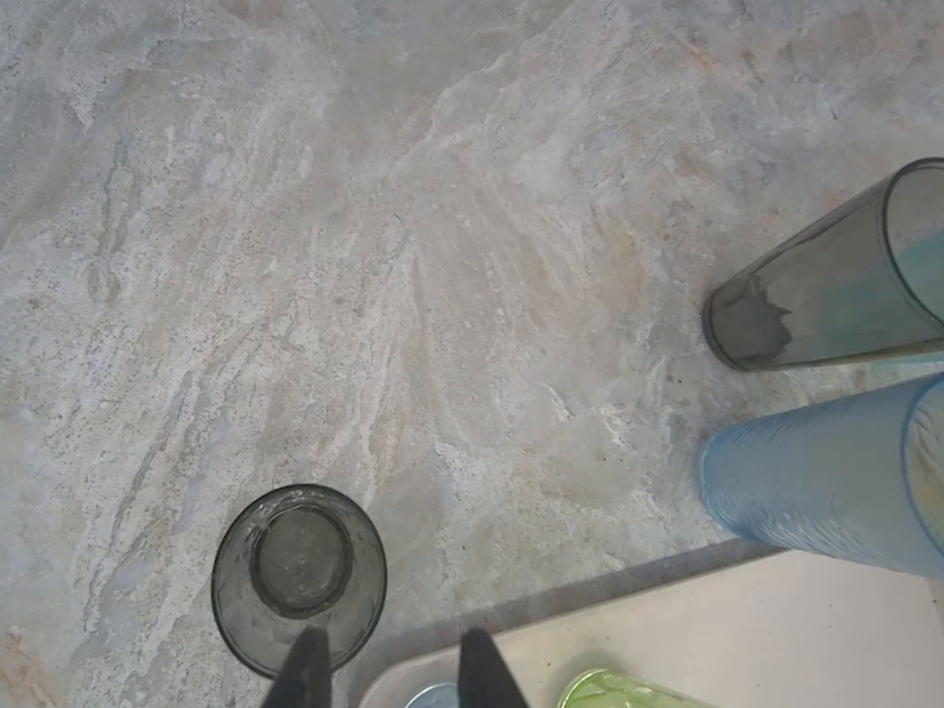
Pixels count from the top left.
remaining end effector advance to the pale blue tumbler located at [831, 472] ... 14.3cm
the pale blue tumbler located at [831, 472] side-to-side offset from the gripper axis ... Right 19.7cm
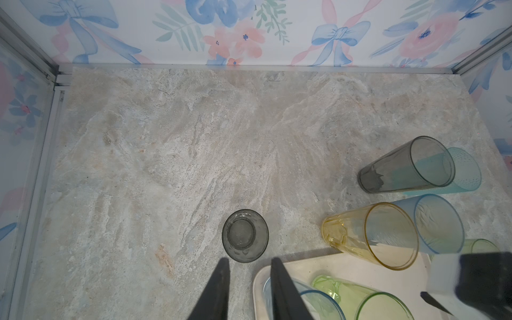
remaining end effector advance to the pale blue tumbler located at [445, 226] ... 15.0cm
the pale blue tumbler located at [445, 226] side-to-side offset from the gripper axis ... Right 30.8cm
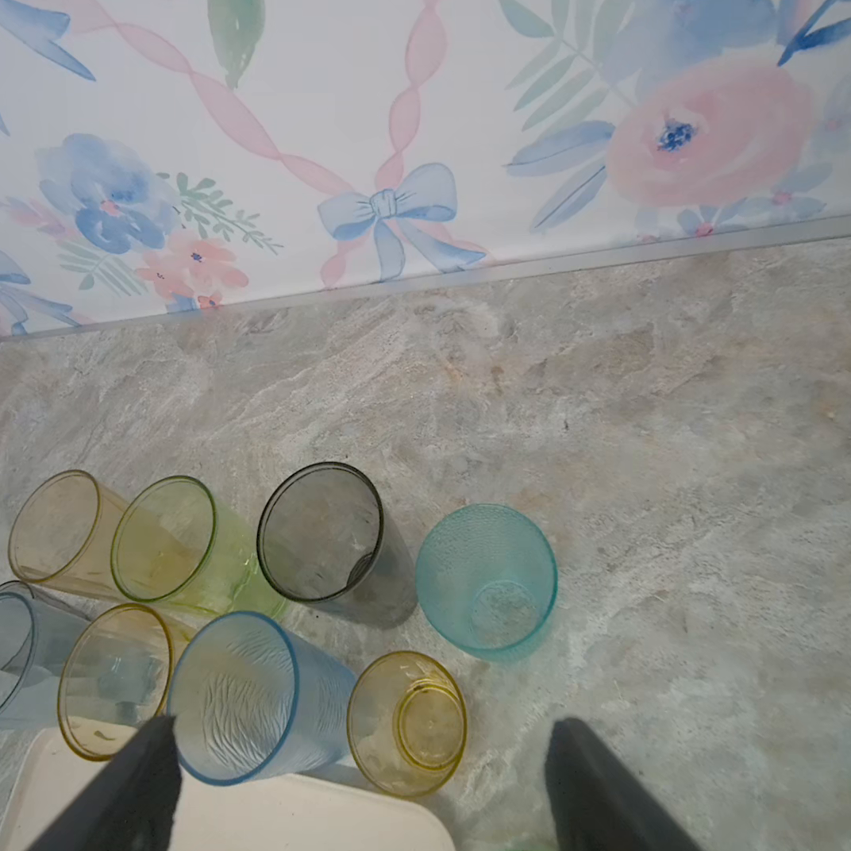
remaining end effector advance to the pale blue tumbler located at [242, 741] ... 16.9cm
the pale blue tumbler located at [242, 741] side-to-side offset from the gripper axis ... Left 8.6cm
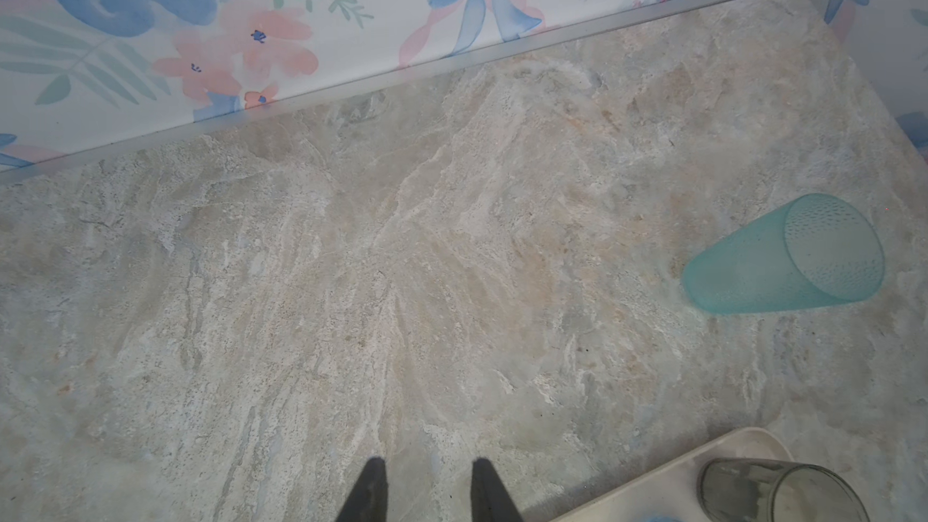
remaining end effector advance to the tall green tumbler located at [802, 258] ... 17.8cm
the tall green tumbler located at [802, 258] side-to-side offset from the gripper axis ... Right 27.4cm
